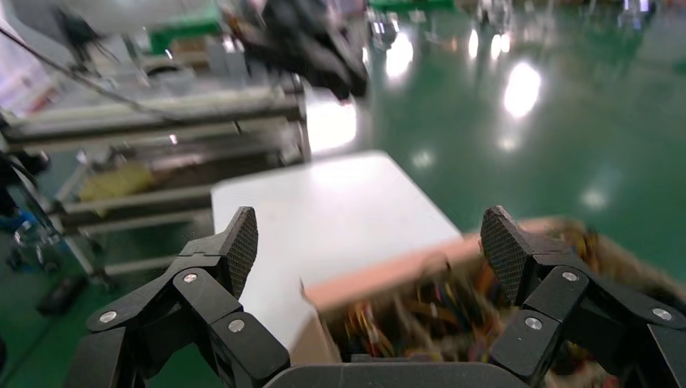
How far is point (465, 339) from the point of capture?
1.250 ft

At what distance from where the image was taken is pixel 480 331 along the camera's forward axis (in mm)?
386

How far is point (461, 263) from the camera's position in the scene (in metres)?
0.43

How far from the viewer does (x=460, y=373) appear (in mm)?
65

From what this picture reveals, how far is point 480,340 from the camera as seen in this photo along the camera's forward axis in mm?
378

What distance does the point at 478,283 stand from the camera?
0.42 meters

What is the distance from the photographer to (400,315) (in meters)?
0.40

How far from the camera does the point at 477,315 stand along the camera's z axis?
39.8 centimetres

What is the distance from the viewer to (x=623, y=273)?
412 mm
